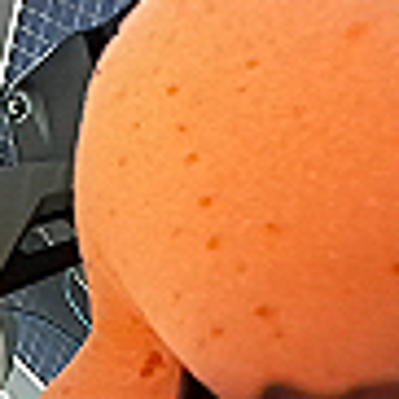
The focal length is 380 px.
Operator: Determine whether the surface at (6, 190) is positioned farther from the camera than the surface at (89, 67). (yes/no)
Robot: no
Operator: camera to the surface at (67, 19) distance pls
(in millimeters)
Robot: 930 millimeters
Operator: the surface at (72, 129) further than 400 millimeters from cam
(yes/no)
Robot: yes
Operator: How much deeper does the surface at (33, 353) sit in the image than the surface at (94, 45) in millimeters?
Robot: 486 millimeters
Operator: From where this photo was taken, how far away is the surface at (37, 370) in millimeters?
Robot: 1101 millimeters
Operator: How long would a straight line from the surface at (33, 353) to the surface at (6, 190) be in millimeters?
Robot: 1063 millimeters
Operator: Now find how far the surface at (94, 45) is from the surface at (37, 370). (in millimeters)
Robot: 967 millimeters
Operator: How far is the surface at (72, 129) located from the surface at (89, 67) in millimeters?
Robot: 101 millimeters
